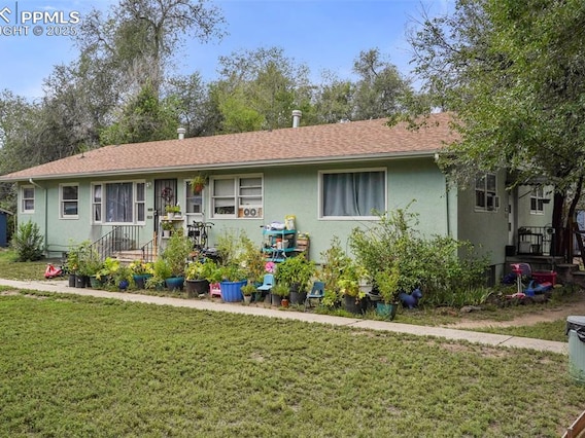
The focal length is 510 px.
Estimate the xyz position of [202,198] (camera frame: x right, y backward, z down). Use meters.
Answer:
(-2.36, -13.14, -0.53)

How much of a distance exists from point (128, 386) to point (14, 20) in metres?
14.9

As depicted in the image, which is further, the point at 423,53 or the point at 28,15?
the point at 28,15

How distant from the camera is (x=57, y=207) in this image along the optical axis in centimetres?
1598

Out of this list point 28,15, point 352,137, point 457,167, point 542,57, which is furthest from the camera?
point 28,15

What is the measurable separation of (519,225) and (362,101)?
1706 cm

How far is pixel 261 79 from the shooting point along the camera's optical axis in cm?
3116

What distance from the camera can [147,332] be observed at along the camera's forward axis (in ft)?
20.2

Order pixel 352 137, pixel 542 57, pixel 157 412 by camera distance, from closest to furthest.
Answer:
pixel 157 412 → pixel 542 57 → pixel 352 137

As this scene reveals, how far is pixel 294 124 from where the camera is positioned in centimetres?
1629

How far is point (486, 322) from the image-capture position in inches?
290

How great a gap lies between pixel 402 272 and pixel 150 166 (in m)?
7.83

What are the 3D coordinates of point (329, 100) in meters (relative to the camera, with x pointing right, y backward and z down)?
(2.18, -30.30, -7.12)

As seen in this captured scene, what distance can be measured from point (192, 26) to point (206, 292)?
24097 millimetres

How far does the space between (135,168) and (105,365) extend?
9517 mm

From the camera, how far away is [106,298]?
28.7 ft

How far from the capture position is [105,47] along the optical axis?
2772 cm

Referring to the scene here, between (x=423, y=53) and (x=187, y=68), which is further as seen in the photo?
(x=187, y=68)

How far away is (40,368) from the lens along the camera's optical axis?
184 inches

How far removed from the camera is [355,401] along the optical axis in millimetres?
3994

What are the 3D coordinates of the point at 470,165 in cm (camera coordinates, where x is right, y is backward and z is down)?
(298, -854, -91)

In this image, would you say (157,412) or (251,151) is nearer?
(157,412)

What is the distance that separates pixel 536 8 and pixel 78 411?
715 cm
